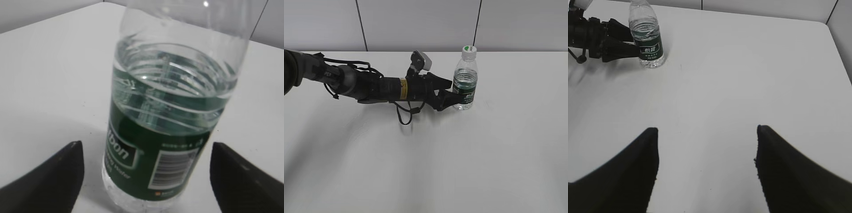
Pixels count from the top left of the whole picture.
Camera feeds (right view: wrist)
> Is the bottle at pixel (646, 38) still farther away than 0.48 metres along the line the tool tip is pointing?
No
> What planar move lines the claw up with the bottle at pixel (646, 38), no forward motion? Reply in plain English.
The in-plane displacement between the gripper axis and the bottle at pixel (646, 38) amounts to 0.117 metres to the left and 0.002 metres up.
